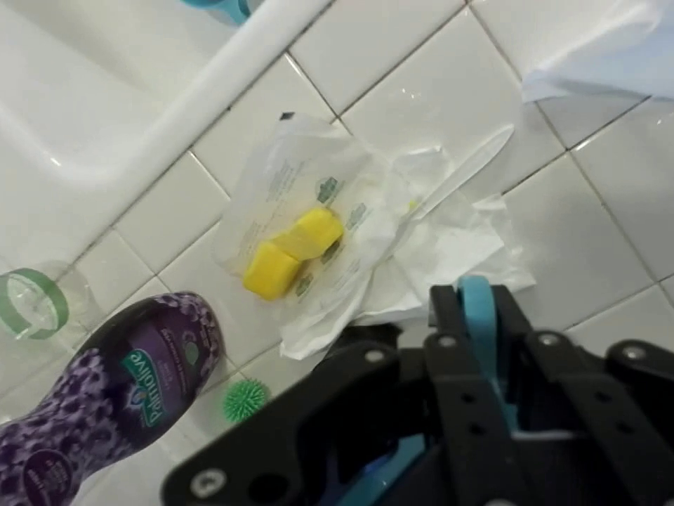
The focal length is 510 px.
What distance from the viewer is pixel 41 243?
50.0 cm

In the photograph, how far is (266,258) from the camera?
39.0 cm

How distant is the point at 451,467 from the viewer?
7.6 cm

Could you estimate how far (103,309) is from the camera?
50.9 cm

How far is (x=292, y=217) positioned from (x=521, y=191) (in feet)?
0.552

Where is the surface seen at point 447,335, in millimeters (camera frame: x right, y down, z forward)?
(28, 21, 128)

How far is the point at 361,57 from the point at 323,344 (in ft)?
0.684

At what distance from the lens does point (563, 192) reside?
33.2 cm

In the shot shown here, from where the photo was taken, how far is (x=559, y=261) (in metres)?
0.349

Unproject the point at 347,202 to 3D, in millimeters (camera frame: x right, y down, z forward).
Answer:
(8, -38, 382)

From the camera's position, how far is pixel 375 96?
0.351 meters

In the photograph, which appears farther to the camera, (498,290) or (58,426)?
(58,426)

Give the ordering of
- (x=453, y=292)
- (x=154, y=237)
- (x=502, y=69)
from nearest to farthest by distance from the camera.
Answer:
(x=453, y=292), (x=502, y=69), (x=154, y=237)

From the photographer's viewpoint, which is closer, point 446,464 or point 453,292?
point 446,464

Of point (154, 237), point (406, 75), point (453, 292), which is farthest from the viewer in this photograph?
point (154, 237)

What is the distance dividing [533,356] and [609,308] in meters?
0.275

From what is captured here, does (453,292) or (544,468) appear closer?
(544,468)

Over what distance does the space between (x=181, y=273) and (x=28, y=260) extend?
16.2cm

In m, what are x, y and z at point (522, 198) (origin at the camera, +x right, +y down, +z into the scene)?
(0.127, -0.037, 0.343)

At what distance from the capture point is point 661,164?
307mm

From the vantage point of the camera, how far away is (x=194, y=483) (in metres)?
0.085

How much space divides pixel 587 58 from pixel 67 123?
45.5 centimetres
